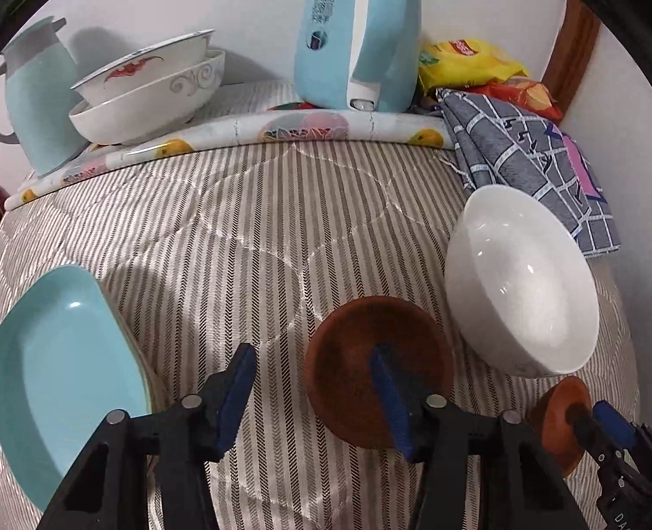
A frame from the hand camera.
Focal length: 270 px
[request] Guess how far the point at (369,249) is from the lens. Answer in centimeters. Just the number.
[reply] 18.1
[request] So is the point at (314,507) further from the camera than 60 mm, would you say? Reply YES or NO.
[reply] YES
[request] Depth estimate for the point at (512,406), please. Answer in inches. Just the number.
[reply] 5.1
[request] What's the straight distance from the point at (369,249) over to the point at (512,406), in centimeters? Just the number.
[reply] 15.0
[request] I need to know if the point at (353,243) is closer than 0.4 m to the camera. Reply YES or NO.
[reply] YES
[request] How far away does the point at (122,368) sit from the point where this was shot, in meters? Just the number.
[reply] 0.110
